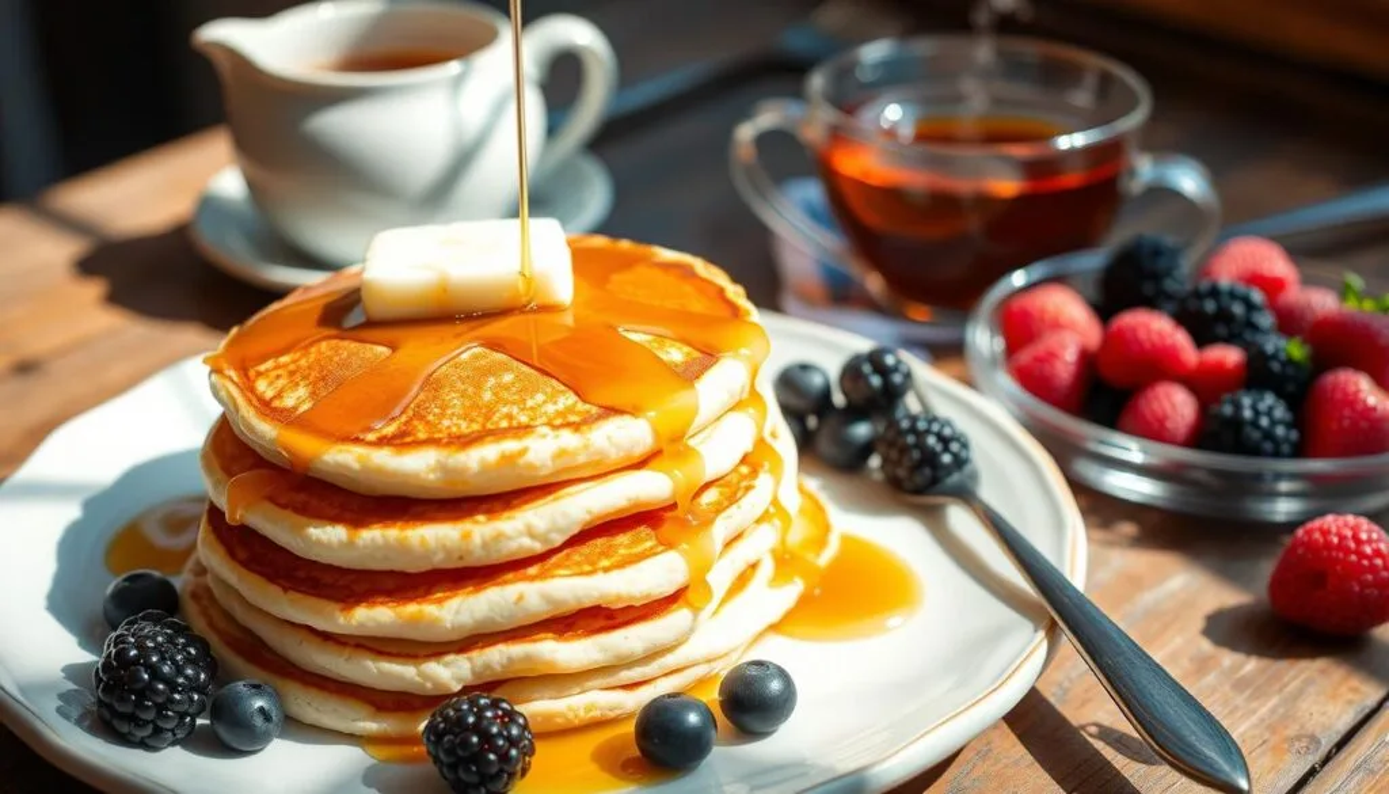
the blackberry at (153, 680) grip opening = 2cm.
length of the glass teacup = 13cm.
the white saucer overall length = 12cm.
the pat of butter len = 4cm.
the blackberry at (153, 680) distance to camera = 43cm.
